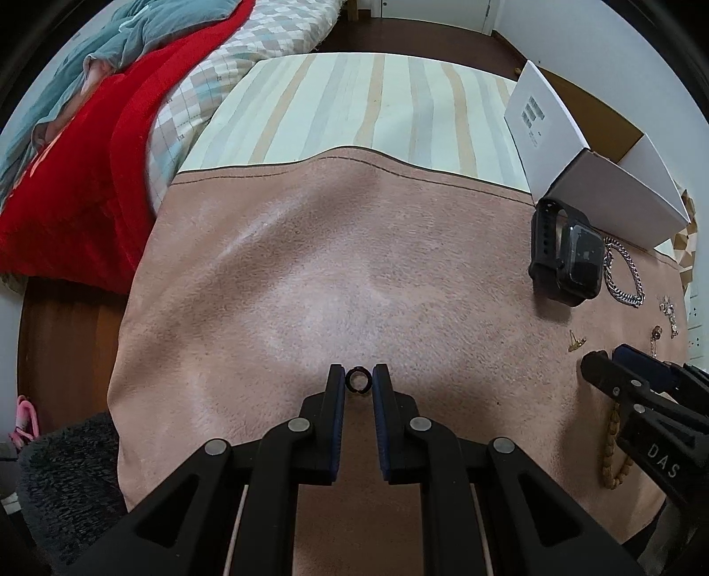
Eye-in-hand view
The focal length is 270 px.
Prompt: Let me know the depth of the pink mat seen at column 310, row 275. In cm, please. Roughly is fine.
Response: 15

Prompt: How far does the camera sit from pixel column 190, row 265? In cm, please. Roughly is fine.
Response: 15

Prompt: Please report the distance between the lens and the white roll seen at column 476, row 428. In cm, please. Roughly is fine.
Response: not in view

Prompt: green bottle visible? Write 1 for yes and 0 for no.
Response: 0

